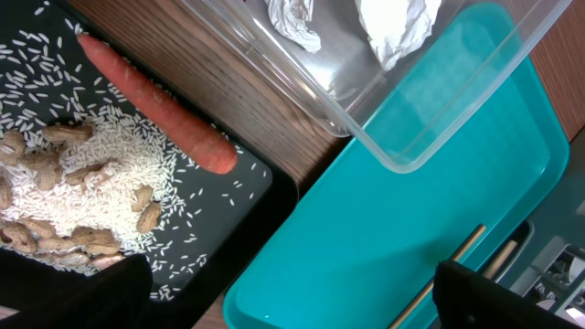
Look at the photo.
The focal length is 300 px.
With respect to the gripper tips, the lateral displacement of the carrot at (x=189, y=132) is 7.3 cm to the left.
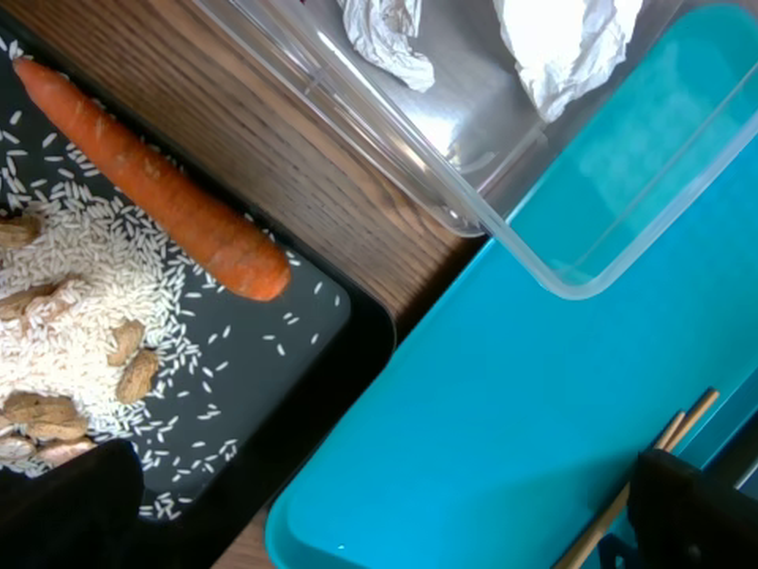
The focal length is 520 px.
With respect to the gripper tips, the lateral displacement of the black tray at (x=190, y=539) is 10.4 cm to the left.
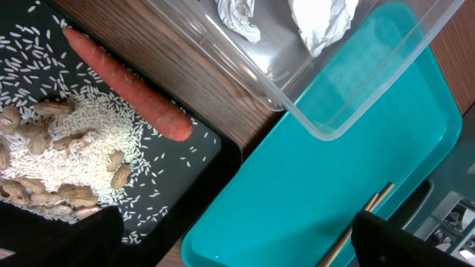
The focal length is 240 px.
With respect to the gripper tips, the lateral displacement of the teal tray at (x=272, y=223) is 4.9 cm to the right.
